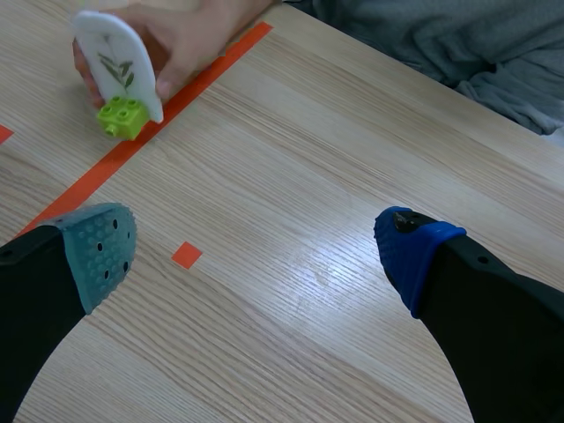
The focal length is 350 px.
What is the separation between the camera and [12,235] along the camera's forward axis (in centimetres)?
28.5

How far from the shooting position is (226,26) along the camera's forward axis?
365mm

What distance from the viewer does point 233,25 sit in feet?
1.25

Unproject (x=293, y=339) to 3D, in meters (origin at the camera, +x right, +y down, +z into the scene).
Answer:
(0.005, 0.109, 0.290)

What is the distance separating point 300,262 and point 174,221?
12.4cm

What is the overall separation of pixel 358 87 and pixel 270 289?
296mm

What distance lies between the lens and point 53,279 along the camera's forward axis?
0.09 metres

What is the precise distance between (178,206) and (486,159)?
14.94 inches

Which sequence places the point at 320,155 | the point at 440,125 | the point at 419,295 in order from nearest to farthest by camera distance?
the point at 419,295
the point at 320,155
the point at 440,125

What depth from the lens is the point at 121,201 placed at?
31.8cm

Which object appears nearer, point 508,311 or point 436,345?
point 508,311

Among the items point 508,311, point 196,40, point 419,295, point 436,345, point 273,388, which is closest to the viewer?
point 508,311

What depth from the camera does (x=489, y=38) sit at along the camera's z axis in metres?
0.47

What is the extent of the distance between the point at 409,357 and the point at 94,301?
278mm

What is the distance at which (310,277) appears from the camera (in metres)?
0.32

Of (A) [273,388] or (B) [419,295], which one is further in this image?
(A) [273,388]

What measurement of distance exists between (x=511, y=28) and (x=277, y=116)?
0.33m

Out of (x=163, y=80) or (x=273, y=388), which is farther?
(x=163, y=80)

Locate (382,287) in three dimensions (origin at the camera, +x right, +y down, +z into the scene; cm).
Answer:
(9.0, 7.4, 32.8)

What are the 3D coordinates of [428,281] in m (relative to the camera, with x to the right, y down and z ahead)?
(0.040, 0.020, 0.096)

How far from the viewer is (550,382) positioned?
0.06m

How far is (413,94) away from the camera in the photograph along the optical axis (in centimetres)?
47.0

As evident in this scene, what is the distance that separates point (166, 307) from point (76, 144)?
18.8cm
